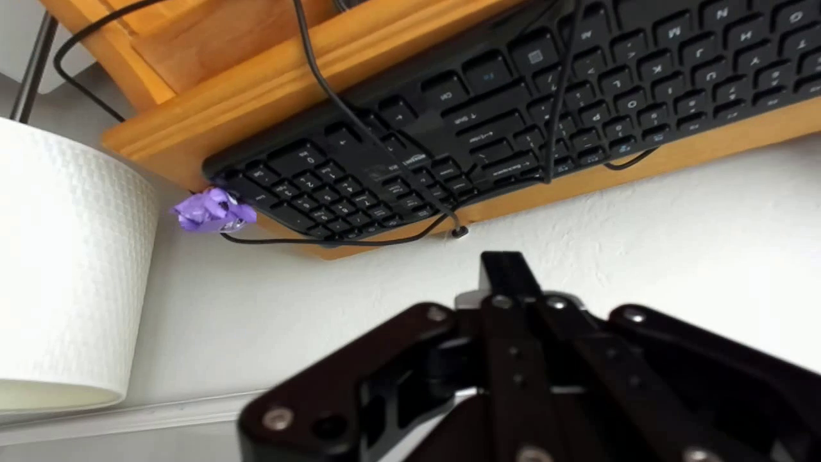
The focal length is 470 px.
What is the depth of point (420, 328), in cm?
11.4
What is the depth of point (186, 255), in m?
0.616
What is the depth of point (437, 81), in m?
0.239
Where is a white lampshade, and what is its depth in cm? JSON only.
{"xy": [70, 270], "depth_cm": 42.2}
